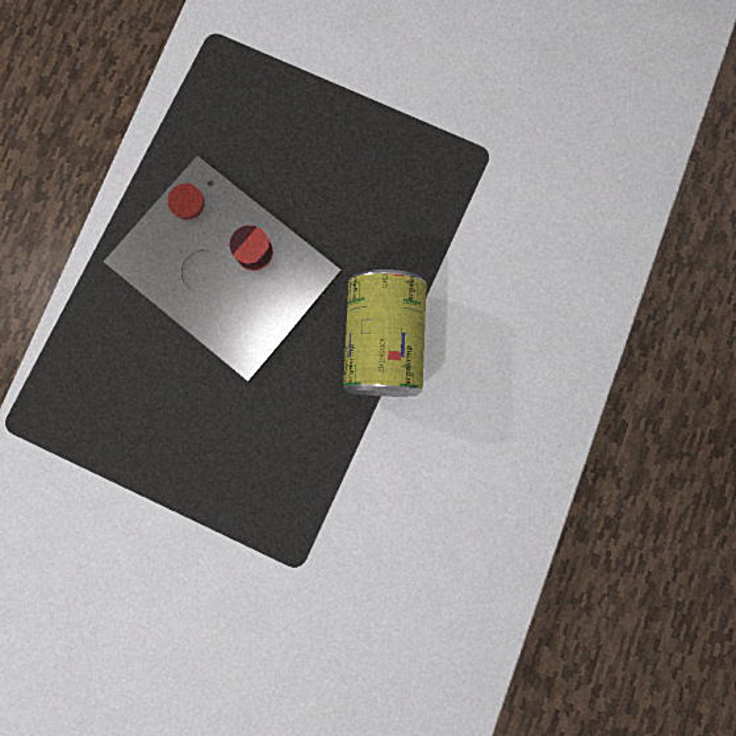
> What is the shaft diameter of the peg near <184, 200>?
~4cm
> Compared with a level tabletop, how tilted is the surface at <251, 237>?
~0 degrees
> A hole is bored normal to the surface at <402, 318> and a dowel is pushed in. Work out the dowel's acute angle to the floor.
~66 degrees
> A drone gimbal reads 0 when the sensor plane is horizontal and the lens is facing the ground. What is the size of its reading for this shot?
~7 degrees
